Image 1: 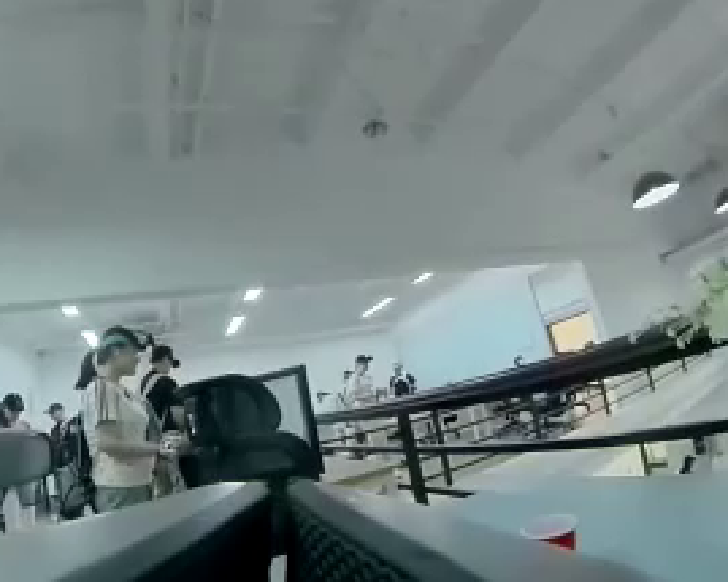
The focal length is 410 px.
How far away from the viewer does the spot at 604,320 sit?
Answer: It's about 539 centimetres away.
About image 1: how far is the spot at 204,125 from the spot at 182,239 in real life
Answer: That's roughly 104 centimetres.
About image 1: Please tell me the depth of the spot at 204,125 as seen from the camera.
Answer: Its depth is about 327 centimetres.
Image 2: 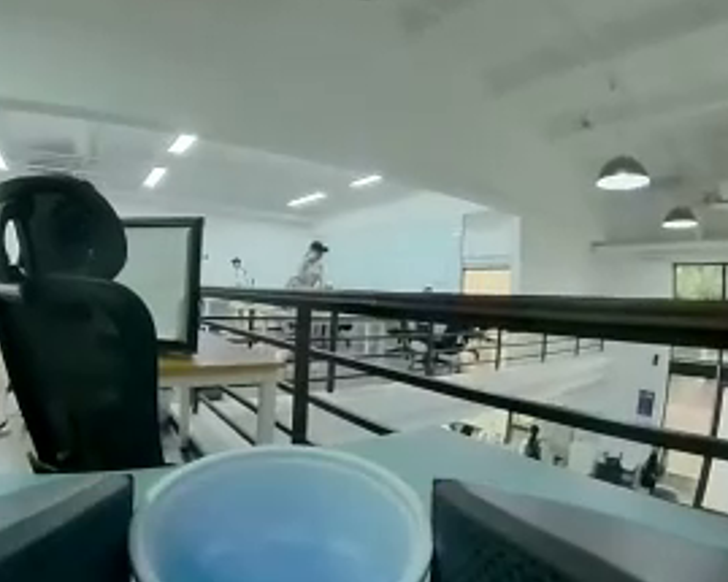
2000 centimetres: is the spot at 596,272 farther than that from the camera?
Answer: no
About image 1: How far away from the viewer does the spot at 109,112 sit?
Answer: It's roughly 267 centimetres from the lens.
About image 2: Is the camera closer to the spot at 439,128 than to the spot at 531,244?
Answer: yes
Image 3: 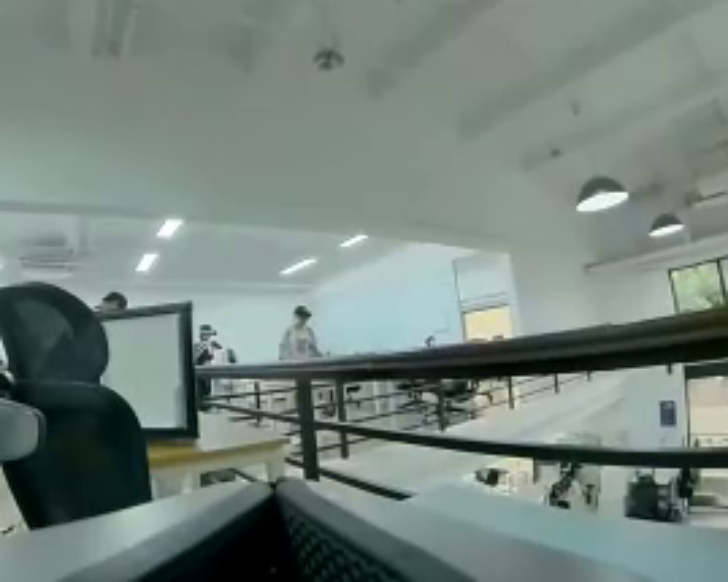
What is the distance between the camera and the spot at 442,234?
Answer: About 471 centimetres.
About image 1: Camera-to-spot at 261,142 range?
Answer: Estimated at 375 centimetres.
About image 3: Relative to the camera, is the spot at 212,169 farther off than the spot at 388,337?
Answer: no
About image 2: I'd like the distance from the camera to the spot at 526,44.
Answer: 389 centimetres.
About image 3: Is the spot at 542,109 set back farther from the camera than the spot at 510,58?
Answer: yes
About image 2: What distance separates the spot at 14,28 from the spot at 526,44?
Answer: Close to 457 centimetres.
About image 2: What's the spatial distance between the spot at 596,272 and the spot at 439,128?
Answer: Around 442 centimetres, point to point.
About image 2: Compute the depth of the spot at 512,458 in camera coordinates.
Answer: The camera is 68 centimetres from the spot at 512,458.
